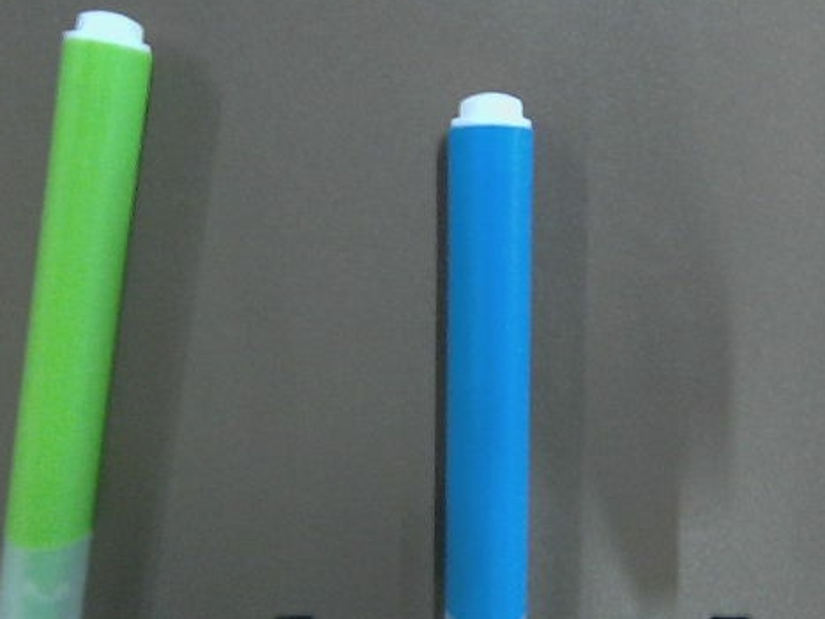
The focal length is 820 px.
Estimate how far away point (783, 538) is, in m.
0.16
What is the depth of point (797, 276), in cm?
16.1
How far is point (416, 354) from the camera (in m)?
0.16
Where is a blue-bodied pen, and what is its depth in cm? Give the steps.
Pixel: (486, 361)
Edges: (445, 358), (530, 359)
Apparent size = √((530 - 445)² + (359 - 358)²) = 85 px
Actual size ≈ 1.6 cm
Depth = focal length × actual size / apparent size = 820 × 1.6 / 85 = 15.4 cm
